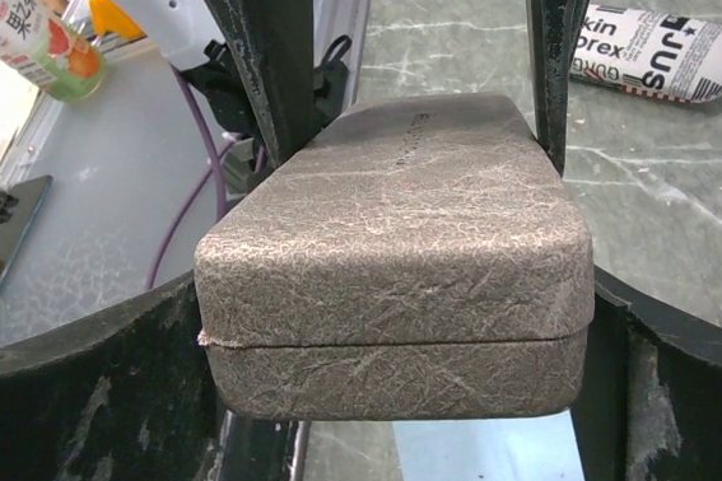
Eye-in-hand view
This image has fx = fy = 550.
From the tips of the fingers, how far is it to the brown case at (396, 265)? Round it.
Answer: 6cm
